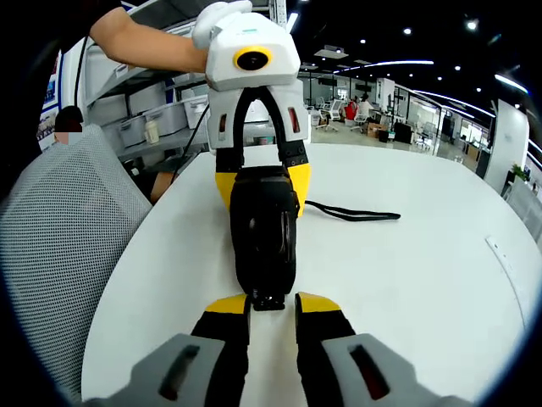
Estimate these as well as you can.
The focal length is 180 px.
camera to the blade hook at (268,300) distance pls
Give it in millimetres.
119mm.
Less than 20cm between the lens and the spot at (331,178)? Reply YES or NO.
NO.
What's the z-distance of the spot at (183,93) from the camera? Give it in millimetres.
1913mm.
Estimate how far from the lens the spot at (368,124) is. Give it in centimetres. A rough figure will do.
349cm.
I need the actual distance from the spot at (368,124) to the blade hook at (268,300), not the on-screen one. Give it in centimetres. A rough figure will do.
457cm.
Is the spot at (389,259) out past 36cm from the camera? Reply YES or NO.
NO.
